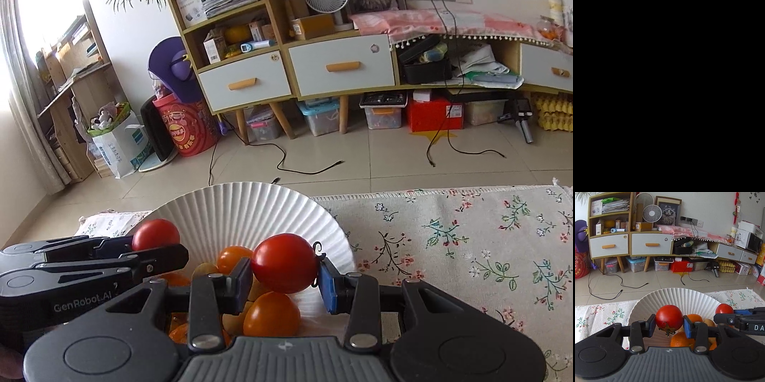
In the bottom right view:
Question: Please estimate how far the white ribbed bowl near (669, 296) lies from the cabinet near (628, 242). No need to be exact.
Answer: ~807 mm

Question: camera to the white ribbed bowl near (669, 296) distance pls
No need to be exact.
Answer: ~220 mm

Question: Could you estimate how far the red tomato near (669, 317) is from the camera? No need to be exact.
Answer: ~129 mm

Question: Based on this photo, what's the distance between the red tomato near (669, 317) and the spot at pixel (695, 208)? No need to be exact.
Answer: ~1335 mm

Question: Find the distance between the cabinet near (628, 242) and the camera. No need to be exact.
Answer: ~826 mm

